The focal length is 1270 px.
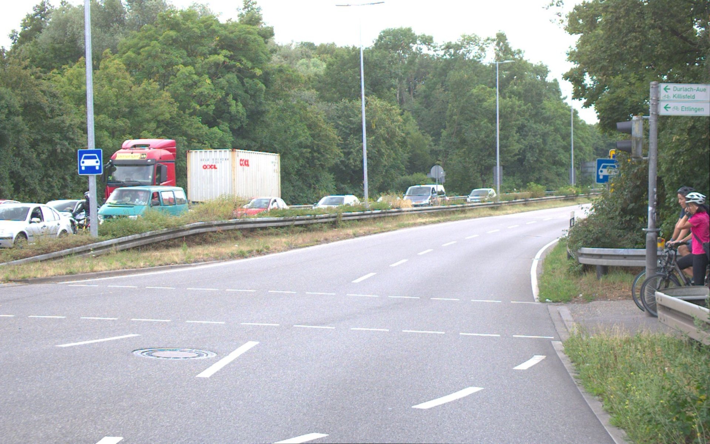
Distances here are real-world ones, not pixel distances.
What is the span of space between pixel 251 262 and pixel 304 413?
1995 centimetres

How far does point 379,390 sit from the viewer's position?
35.5 ft

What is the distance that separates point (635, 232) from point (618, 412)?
49.7 ft

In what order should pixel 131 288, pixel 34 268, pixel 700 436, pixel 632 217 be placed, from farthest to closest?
pixel 632 217, pixel 34 268, pixel 131 288, pixel 700 436

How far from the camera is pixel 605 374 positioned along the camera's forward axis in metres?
11.1

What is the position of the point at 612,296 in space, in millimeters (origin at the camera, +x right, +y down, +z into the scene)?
(4478, 1342, 21808)

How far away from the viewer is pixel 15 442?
26.7 ft

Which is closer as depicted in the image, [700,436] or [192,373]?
[700,436]

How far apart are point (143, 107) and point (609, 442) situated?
7024 cm

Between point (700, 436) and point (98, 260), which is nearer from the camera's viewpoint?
point (700, 436)

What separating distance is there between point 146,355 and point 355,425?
433 cm

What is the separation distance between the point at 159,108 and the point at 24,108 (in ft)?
64.6

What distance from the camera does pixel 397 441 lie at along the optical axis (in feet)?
27.8

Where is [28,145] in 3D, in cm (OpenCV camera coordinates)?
(-1613, -353, 6301)

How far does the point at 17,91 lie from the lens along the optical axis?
2316 inches

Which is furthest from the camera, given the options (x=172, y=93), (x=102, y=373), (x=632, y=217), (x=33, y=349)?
(x=172, y=93)

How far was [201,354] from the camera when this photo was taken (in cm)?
1299

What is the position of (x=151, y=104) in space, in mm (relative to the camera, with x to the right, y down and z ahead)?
(-12193, -6804, 76651)

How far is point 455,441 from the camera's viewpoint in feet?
28.1

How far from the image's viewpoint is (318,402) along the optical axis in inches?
398

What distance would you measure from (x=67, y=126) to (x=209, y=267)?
39.0 m

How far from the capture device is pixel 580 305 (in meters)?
21.2
